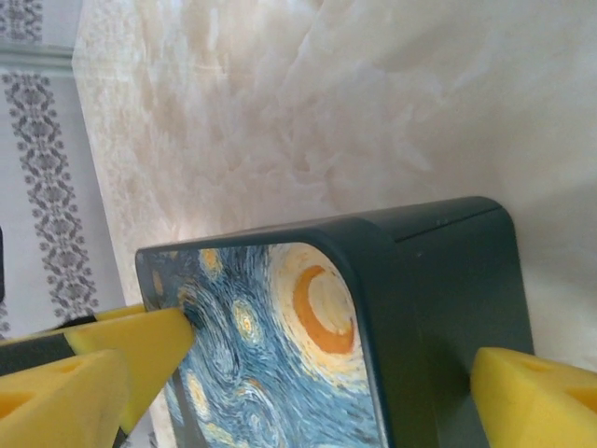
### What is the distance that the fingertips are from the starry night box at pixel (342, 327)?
1.0 inches.

